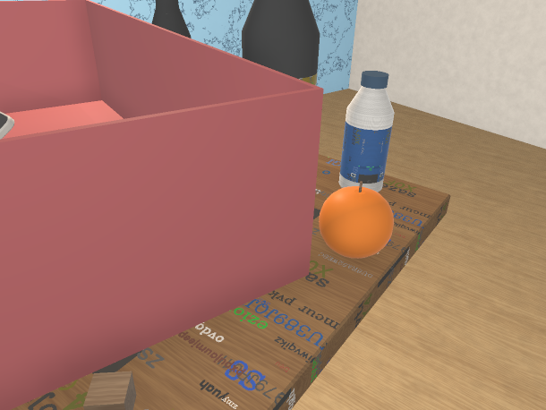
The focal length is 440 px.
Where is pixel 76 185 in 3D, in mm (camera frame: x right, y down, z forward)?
(-107, -11, 247)

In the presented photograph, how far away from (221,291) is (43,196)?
0.501 ft

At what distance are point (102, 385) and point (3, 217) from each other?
0.379ft

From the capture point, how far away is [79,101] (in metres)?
0.799

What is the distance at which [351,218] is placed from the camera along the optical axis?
389 millimetres

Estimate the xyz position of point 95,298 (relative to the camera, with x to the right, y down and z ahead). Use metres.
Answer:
(-0.111, 0.059, 0.285)

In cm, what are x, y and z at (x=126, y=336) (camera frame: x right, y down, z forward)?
(-10.0, 9.0, 31.3)

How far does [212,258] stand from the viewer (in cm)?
32.7

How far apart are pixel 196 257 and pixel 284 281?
0.324ft

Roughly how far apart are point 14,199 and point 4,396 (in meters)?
0.131

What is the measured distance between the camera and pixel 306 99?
314mm

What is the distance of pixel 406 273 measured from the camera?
6.189 ft

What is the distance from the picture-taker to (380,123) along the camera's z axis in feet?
1.621

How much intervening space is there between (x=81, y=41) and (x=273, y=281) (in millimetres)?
603

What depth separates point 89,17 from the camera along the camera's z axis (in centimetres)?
74.6

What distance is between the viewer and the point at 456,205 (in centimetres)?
240.9

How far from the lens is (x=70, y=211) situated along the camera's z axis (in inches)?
9.90
